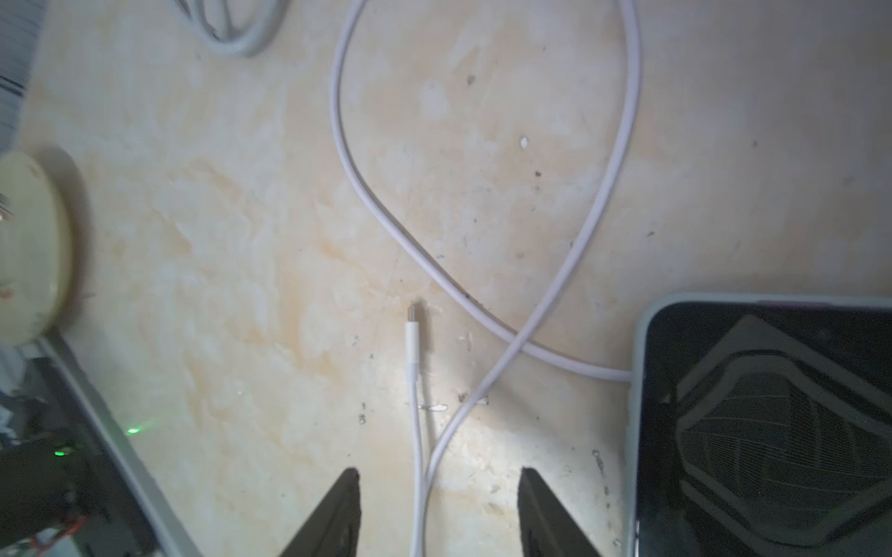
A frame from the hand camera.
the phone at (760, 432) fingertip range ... 0.093 meters
